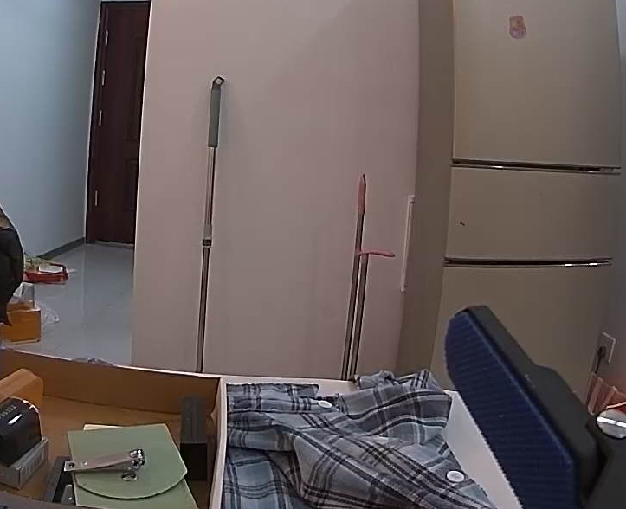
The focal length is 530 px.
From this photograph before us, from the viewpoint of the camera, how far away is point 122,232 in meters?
4.447

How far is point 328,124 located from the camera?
1.751 m

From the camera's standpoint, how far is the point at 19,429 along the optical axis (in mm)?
294

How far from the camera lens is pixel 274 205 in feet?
5.871

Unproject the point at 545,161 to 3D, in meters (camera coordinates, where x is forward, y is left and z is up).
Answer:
(1.303, -0.624, 0.217)

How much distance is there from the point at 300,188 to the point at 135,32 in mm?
3272

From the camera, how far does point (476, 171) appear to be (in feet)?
4.295

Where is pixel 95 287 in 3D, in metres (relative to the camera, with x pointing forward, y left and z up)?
(3.215, 1.373, -0.246)

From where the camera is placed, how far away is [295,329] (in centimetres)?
185.9

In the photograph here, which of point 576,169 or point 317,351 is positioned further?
point 317,351

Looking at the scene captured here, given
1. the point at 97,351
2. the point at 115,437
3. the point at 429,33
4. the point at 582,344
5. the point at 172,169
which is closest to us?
the point at 115,437

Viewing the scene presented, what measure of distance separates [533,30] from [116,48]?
3937 millimetres

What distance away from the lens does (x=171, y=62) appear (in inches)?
66.93

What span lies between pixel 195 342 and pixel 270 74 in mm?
974

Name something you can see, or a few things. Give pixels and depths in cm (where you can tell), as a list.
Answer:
- orange block (13,389)
- green pouch (134,467): 30.5 cm

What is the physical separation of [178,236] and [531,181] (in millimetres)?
1153

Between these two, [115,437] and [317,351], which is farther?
[317,351]

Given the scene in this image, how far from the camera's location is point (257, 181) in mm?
1776
